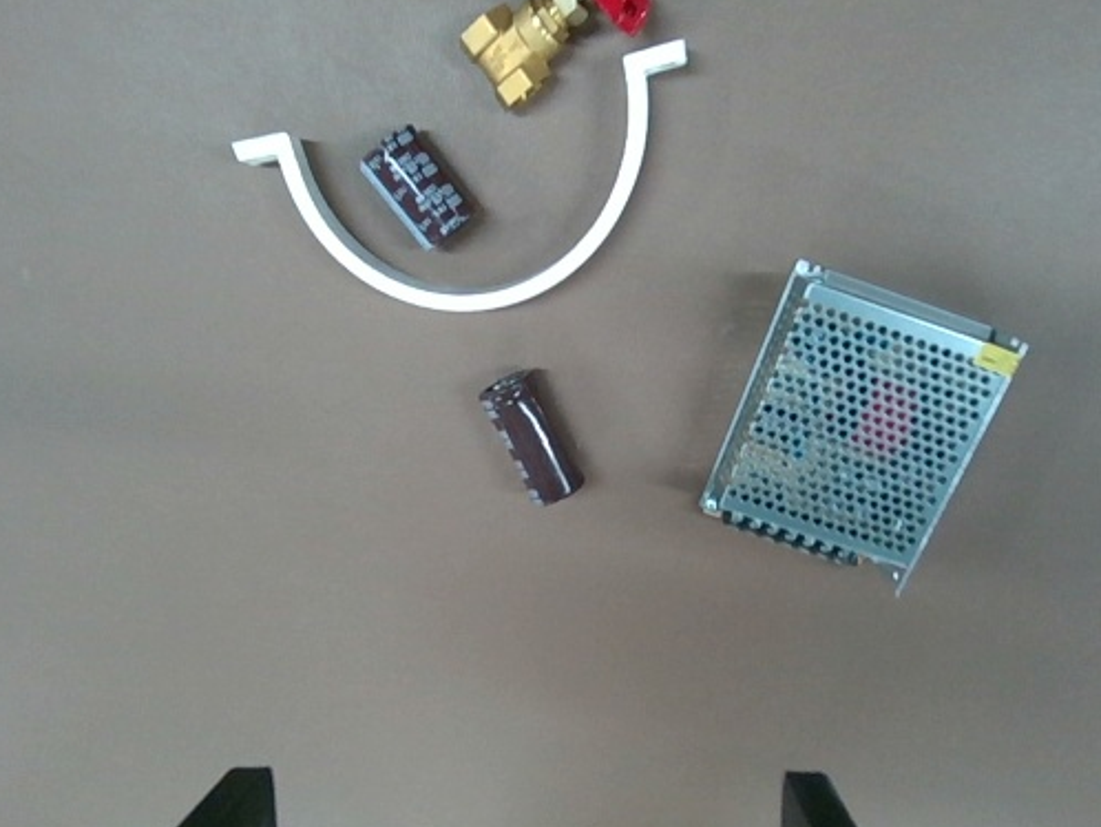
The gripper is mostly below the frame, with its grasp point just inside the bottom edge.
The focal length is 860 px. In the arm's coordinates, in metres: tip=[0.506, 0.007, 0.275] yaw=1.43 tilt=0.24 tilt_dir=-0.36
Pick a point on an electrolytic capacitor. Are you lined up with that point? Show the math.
Electrolytic capacitor: pixel (531, 438)
Going straight down, the gripper lands at: (590, 437)
Gap right in the picture ≈ -0.027 m
Gap up in the picture ≈ 0.005 m
Picture right, in the arm's axes = (cos(yaw), sin(yaw)) = (cos(1.43), sin(1.43)) = (0.140, 0.990)
Picture up, in the arm's axes = (-sin(yaw), cos(yaw)) = (-0.990, 0.140)
Move = gap right × picture right + gap up × picture up = -0.027 × (0.140, 0.990) + 0.005 × (-0.990, 0.140) = (-0.009, -0.026) m
New position = tip + move = (0.506, 0.007) + (-0.009, -0.026) = (0.497, -0.019) m
Distance to move = √((-0.009)² + (-0.026)²) = 0.028 m
Lined up (within 0.02 m)? 0.028 ≥ 0.02, so no
